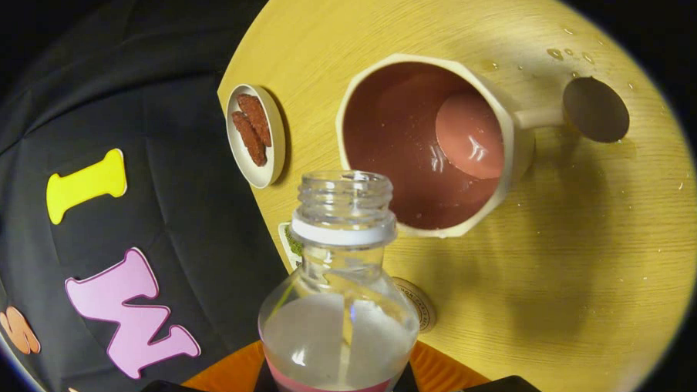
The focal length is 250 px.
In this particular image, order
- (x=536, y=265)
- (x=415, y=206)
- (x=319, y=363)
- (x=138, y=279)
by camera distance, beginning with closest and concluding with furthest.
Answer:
(x=319, y=363)
(x=415, y=206)
(x=536, y=265)
(x=138, y=279)

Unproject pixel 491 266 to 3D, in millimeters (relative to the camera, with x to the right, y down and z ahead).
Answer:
(128, 65, 190)

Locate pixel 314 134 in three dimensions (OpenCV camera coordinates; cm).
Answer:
(-4.2, -9.2, 31.5)

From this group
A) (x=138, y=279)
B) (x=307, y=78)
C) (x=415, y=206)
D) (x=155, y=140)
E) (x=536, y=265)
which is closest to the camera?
(x=415, y=206)

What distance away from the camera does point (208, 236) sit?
0.580 meters

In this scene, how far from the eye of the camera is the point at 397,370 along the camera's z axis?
7.4 cm

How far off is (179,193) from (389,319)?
26.97 inches

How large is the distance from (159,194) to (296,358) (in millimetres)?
685

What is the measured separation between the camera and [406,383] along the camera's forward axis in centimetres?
7.3

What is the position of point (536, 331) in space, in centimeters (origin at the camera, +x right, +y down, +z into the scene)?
(18.6, 13.7, 15.7)

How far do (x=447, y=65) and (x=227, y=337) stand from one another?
28.79 inches

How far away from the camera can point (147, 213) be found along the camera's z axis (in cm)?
50.9

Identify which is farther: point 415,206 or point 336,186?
point 415,206

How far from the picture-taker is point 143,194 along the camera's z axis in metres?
0.518

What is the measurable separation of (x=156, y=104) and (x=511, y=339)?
3.455 feet

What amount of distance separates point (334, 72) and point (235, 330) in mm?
682

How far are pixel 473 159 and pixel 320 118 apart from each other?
0.193 m

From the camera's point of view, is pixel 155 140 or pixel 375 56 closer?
pixel 375 56

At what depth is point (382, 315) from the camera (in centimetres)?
7.8

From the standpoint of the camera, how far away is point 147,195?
1.718 ft

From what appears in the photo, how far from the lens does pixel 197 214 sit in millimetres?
584

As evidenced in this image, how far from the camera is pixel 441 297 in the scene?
25.0 centimetres

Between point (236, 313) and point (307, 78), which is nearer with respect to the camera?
point (307, 78)
